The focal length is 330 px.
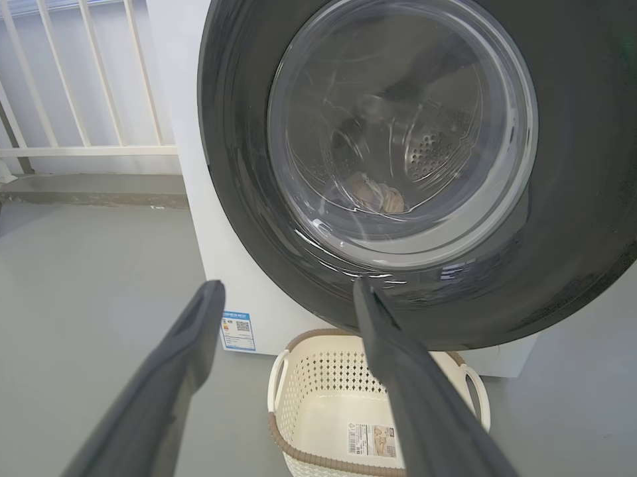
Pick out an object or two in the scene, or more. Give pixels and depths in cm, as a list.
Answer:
- basket (299, 397): 55.1 cm
- white railing (73, 80): 106.2 cm

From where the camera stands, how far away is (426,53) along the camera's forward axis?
366mm

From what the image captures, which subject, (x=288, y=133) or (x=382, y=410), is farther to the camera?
(x=382, y=410)

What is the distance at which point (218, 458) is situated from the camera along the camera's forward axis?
49.6cm

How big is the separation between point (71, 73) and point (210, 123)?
1.094m

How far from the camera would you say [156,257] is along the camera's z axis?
0.970 meters

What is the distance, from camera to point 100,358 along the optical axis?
0.656m

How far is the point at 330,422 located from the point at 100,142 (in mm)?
1275

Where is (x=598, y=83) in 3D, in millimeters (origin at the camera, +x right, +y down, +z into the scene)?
(275, -153, 319)

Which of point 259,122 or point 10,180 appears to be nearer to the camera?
point 259,122

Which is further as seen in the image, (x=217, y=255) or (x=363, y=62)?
(x=217, y=255)

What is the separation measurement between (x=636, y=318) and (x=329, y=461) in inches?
31.86

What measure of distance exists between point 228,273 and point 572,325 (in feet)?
2.457

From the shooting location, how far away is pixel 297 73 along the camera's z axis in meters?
0.390

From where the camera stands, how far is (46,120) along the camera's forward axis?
113.5cm

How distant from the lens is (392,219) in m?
0.473

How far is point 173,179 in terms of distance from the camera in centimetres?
127.3

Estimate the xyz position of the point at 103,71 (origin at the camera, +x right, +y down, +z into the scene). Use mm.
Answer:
(-731, -570, 1023)
